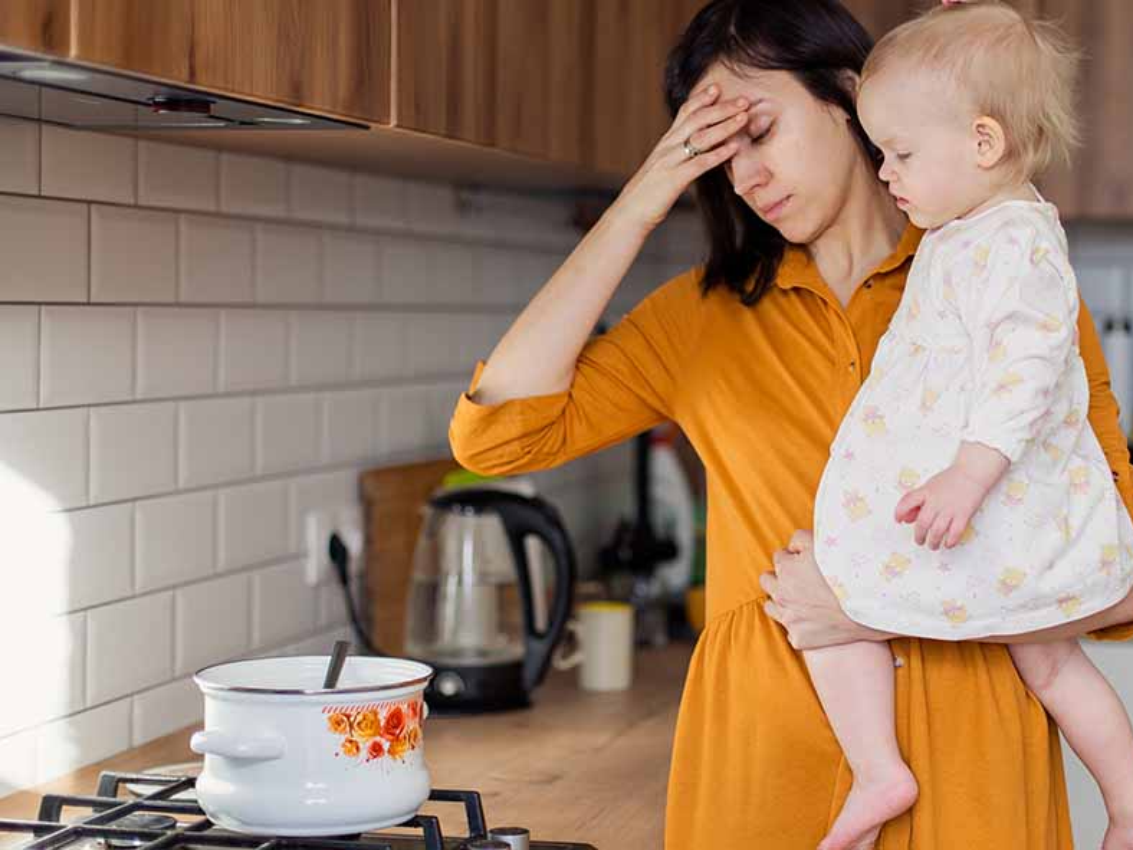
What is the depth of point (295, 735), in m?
1.299
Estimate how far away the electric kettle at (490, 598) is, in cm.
218.0
